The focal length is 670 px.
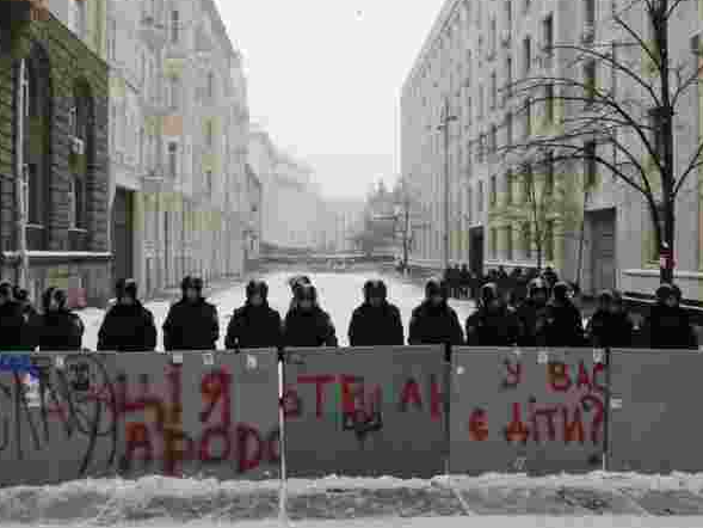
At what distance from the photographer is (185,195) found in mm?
36675

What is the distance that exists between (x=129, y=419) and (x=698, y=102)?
62.7ft

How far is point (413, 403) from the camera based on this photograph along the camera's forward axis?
230 inches

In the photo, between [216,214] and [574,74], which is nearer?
[574,74]

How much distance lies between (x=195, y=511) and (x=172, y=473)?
706 millimetres

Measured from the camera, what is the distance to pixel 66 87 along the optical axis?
1988 centimetres

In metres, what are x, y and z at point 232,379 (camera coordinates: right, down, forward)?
(-1.04, 1.00, 5.77)

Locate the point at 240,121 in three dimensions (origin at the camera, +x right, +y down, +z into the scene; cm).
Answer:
(-1107, -1418, 6576)

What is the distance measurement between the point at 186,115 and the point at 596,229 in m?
21.1

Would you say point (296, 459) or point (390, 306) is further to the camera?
point (390, 306)

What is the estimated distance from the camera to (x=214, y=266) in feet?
157

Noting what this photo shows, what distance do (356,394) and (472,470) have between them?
3.96 ft

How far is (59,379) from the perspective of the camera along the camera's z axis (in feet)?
18.5

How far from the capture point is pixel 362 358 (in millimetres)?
5851

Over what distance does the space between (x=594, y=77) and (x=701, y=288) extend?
37.1 ft

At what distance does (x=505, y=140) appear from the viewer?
3999cm

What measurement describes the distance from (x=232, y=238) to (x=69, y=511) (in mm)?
52741

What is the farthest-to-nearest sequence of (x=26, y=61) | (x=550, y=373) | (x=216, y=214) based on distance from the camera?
(x=216, y=214) > (x=26, y=61) > (x=550, y=373)

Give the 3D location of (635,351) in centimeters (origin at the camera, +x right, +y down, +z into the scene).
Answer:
(253, 78, 600)

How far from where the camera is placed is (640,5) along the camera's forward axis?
22.3 meters

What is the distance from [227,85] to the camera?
54797mm

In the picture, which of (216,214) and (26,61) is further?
(216,214)

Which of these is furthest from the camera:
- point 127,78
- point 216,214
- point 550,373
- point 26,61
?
point 216,214
